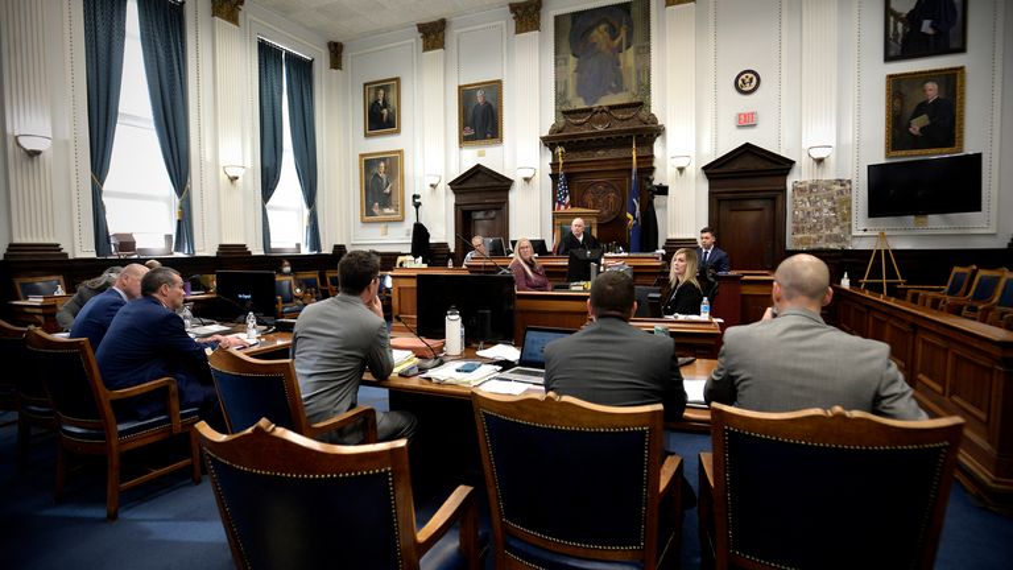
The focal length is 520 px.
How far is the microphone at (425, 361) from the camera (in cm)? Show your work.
Edge pixels: (401, 316), (424, 370)
Actual size across the line of sight ≈ 33.1 cm
Size in the image = sqrt((424 - 401)^2 + (370 - 316)^2) = 59 px
Depth = focal length * actual size / size in the image = 520 * 33.1 / 59 = 291.7 cm
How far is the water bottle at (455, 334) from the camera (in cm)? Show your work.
Edge pixels: (454, 306), (454, 357)
Actual size across the line of sight ≈ 31.0 cm
Size in the image = 357 - 306 = 51 px
Depth = focal length * actual size / size in the image = 520 * 31.0 / 51 = 316.1 cm
